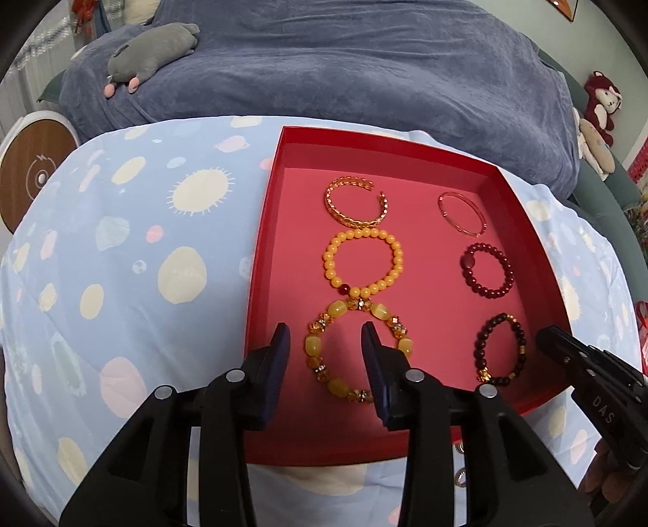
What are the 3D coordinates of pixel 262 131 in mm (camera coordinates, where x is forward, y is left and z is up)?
(277, 78, 166)

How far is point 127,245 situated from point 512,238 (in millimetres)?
379

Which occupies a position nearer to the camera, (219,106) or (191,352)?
(191,352)

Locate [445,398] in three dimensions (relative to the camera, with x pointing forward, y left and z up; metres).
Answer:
(0.062, -0.037, -0.041)

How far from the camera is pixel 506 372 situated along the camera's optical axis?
15.1 centimetres

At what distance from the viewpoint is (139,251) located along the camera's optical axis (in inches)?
6.87

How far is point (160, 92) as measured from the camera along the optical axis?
1.749ft

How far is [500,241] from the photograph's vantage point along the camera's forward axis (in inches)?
8.79

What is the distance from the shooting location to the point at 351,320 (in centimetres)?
16.6

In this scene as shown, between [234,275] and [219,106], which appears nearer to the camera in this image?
[234,275]

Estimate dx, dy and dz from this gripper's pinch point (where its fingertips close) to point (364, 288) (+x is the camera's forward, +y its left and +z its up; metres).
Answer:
(0.044, -0.029, 0.018)

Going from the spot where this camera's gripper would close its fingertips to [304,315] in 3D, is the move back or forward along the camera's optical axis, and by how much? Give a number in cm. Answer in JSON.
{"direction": "forward", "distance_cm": 3.4}

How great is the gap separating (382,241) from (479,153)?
0.76m

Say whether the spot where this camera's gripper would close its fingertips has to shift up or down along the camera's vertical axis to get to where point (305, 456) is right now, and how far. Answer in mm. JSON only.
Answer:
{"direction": "down", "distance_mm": 57}

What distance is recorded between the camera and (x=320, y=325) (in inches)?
6.23

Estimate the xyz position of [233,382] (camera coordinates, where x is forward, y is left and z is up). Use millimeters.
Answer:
(71, 29, -39)

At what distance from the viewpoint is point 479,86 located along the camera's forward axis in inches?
27.51

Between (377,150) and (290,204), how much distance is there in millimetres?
100

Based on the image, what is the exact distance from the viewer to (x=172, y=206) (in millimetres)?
203

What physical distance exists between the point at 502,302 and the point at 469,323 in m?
0.05

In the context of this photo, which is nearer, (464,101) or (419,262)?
(419,262)

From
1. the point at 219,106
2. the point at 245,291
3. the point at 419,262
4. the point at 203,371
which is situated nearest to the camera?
the point at 203,371

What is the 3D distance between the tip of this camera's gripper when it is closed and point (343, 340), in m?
0.03

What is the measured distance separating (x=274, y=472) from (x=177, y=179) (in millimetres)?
276

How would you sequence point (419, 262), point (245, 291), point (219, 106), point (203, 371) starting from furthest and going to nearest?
point (219, 106)
point (419, 262)
point (245, 291)
point (203, 371)

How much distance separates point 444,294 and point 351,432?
0.414 ft

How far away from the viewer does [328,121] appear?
0.31 meters
